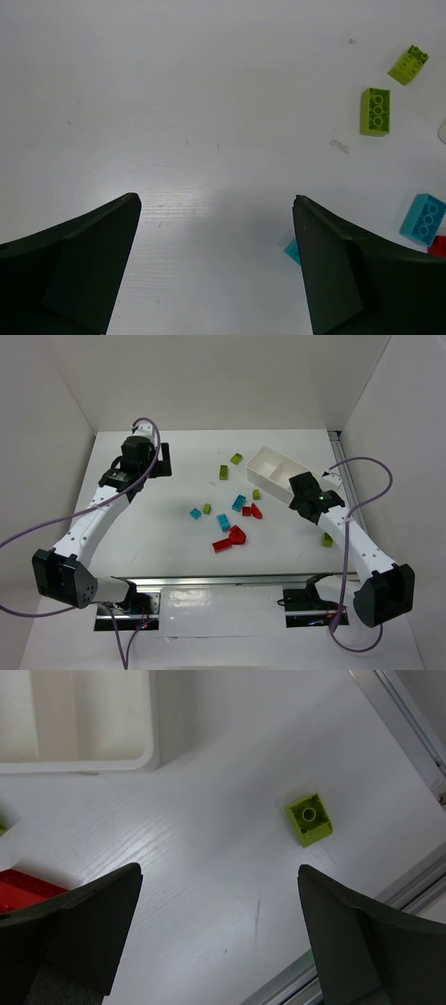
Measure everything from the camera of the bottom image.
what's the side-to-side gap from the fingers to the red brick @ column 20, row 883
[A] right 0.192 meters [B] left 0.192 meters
B
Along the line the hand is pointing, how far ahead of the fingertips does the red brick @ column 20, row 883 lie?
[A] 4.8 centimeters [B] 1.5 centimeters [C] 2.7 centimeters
A
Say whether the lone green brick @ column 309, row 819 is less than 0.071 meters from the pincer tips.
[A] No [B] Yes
A
